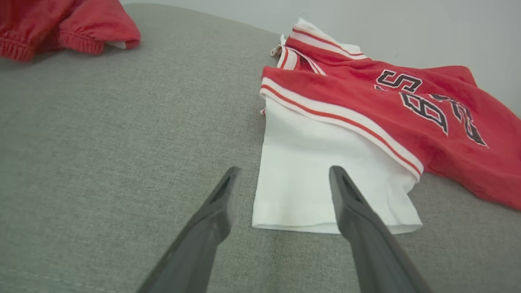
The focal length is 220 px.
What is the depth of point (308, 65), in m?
0.283
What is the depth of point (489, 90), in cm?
59.9
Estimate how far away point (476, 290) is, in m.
0.150
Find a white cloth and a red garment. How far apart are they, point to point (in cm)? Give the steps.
White cloth: pixel (309, 145), depth ≈ 17.7 cm
Red garment: pixel (41, 21), depth ≈ 17.8 cm
Gap across the image ≈ 25.2 cm
Depth gap = 17.8 − 17.7 = 0.1 cm
Total distance = √(gap across the image² + depth gap²) = √(25.2² + 0.1²) = 25.2 cm
